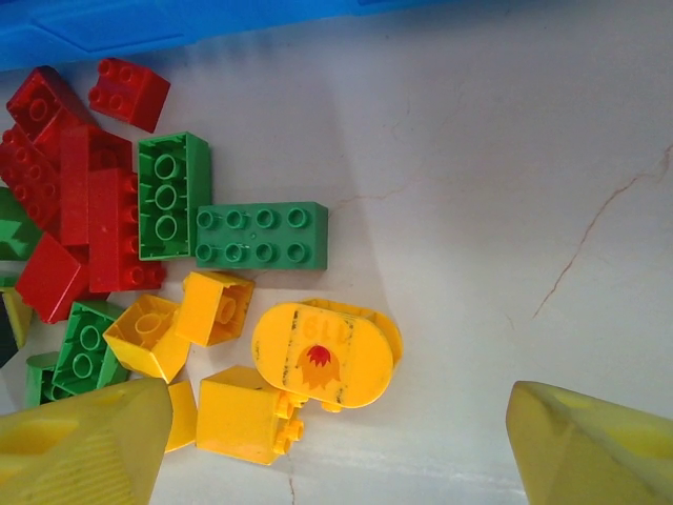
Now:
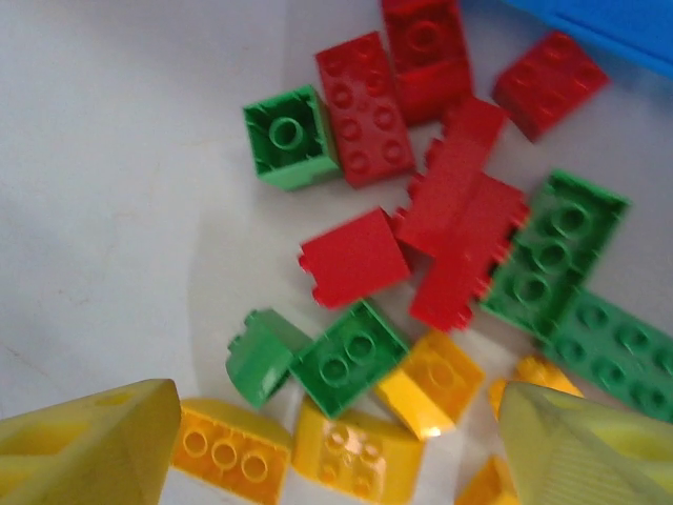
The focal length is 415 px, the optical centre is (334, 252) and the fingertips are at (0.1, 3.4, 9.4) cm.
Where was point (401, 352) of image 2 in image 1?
[110, 324]
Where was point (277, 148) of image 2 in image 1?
out of view
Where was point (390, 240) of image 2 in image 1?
[61, 250]
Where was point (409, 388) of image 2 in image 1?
[123, 346]
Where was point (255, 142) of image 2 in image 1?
out of view
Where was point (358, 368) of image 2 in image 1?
[97, 354]
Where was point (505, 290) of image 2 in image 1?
[153, 238]
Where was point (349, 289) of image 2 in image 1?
[52, 299]
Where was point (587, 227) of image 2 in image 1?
[174, 165]
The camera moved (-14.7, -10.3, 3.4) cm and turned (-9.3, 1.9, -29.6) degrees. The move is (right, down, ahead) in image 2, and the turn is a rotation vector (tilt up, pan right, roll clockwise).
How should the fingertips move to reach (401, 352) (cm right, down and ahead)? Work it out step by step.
Match in image 1: (110, 324)
Lens distortion: small
Without the rotation = (110, 324) rotated by (9.3, -1.9, 29.6) degrees = (101, 133)
Shift in x = 101 - 401 = -300 px
Pixels from centre = 101 - 334 = -233 px
Depth = (focal length · move right - pixels from centre · move ahead) / shift = (415 · (-14.7) - (-233) · 3.4) / (-300) = (-6100.5 - (-792.2)) / (-300) = -5308.3 / (-300) = 17.7 cm
Right of the camera = (x - centre x) · depth / focal length = (401 - 334) · 17.7 / 415 = 2.9 cm
Down from the camera = (y - centre y) · depth / focal length = (352 - 252) · 17.7 / 415 = 4.3 cm
Offset = (right, down, depth) - fingertips = (2.9, 4.3, 17.7) - (0.1, 3.4, 9.4) = (2.8, 0.9, 8.3) cm
Between the fingers? no
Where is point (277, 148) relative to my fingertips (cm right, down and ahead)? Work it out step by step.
Match in image 1: out of view, so can't triangulate
Estimated depth ≈ 18.2 cm
Right of the camera = (x - centre x) · depth / focal length = (277 - 334) · 18.2 / 415 = -2.5 cm
Down from the camera = (y - centre y) · depth / focal length = (148 - 252) · 18.2 / 415 = -4.6 cm
Offset = (right, down, depth) - fingertips = (-2.5, -4.6, 18.2) - (0.1, 3.4, 9.4) = (-2.6, -8.0, 8.8) cm
Between the fingers? no
